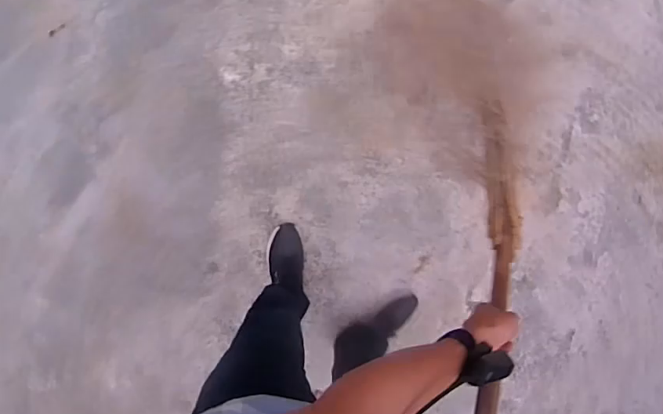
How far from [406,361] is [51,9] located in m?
1.468

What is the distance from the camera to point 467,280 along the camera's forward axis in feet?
4.898

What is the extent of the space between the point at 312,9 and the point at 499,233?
0.917 metres

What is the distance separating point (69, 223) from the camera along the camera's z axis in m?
1.311

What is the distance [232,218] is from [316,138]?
33.7 cm

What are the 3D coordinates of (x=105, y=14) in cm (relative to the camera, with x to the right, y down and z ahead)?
(-69.8, -57.6, 128.2)

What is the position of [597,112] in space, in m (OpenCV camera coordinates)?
(0.939, -0.282, 1.485)

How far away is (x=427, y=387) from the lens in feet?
1.430

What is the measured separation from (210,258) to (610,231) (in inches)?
54.15

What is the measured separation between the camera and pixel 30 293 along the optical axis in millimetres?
1321

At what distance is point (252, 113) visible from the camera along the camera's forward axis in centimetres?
135.5

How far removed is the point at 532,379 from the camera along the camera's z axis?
5.149 ft

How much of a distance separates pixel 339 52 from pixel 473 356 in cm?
106.6

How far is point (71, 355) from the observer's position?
1.354m

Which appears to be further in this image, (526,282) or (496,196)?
(526,282)

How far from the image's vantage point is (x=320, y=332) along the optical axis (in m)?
1.451

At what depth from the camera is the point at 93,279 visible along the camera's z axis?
1.338m

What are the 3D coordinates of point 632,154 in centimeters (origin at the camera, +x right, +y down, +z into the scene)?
(111.5, -13.5, 152.8)

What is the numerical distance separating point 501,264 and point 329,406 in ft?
1.638
